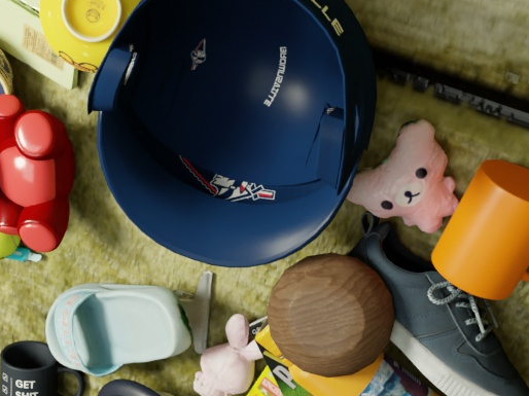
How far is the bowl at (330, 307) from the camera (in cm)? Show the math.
Opposite edges: (267, 314), (394, 314)
Physical span across the view ≈ 11.5 cm
Span in pixels = 394 − 267 = 127 px
Focal length ≈ 940 px
Depth = focal length × physical span ÷ span in pixels = 940 × 11.5 ÷ 127 = 85.1 cm
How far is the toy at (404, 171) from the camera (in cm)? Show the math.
Opposite edges: (429, 121), (350, 202)
Physical span across the view ≈ 10.2 cm
Span in pixels = √((429 − 350)² + (202 − 121)²) = 113 px
Depth = focal length × physical span ÷ span in pixels = 940 × 10.2 ÷ 113 = 84.8 cm
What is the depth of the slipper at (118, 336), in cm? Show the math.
Opposite edges: (46, 343), (180, 307)
Physical span across the view ≈ 15.5 cm
Span in pixels = √((180 − 46)² + (343 − 307)²) = 139 px
Depth = focal length × physical span ÷ span in pixels = 940 × 15.5 ÷ 139 = 104.8 cm
